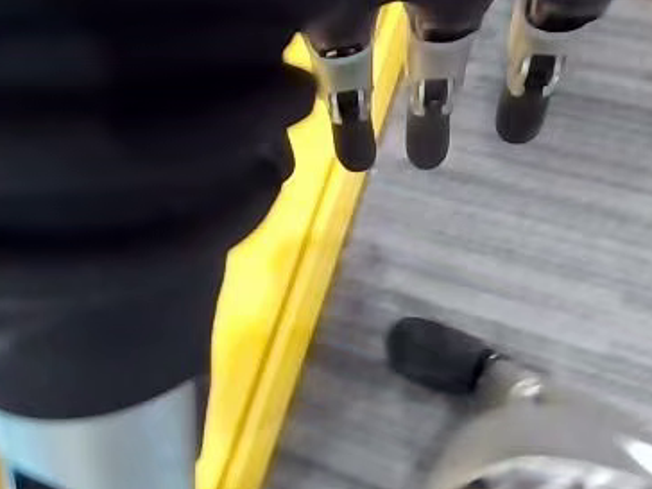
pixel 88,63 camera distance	2.0 in
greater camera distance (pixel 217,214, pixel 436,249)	pixel 436,249
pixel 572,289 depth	23.5 in
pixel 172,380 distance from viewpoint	2.8 in
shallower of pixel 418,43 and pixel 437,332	pixel 418,43
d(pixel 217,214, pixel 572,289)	23.7 in
